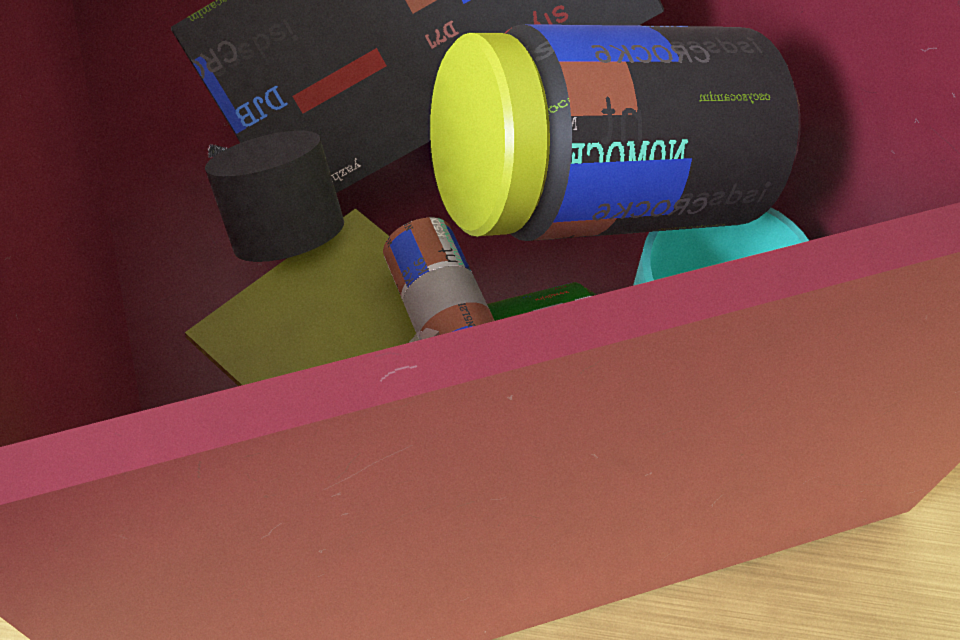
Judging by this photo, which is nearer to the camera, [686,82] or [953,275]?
[953,275]

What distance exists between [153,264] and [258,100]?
0.094m

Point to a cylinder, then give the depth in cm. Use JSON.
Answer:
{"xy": [275, 195], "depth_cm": 37.5}

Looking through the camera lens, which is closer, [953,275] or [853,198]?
[953,275]

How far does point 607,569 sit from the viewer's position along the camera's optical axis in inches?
14.70

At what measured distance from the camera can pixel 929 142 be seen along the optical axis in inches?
13.64

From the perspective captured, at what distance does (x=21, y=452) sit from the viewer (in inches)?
8.16

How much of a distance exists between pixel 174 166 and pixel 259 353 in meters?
0.183

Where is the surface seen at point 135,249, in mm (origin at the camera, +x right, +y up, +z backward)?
(-155, 32, -490)

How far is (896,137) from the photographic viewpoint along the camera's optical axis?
36.3 cm

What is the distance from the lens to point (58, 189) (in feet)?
1.276

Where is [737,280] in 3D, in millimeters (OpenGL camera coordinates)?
(55, 8, -231)

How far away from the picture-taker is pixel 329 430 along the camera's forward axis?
21.7 centimetres

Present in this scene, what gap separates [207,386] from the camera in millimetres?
457

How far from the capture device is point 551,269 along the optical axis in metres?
0.490

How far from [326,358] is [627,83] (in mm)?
135

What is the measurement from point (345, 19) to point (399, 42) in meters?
0.023

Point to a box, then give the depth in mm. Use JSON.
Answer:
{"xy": [354, 64], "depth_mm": 445}

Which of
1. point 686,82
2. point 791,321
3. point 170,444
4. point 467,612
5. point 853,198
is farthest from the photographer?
point 853,198
